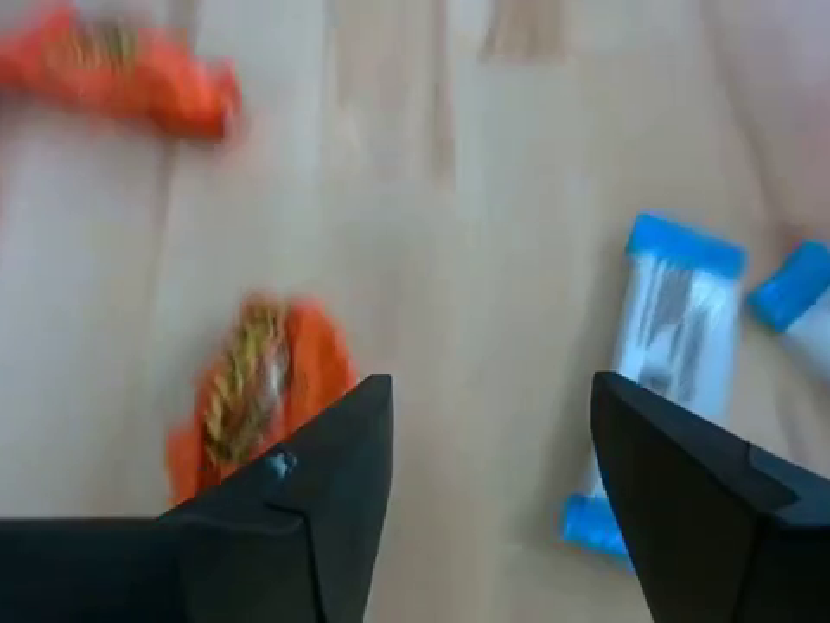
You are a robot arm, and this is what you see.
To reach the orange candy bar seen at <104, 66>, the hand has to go left.
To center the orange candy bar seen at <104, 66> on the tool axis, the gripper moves 11.2 cm to the left and 6.5 cm up.
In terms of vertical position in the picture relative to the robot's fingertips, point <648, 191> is further up.
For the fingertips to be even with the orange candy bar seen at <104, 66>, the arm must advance 8.1 cm.
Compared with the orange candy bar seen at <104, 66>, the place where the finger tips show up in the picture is lower.
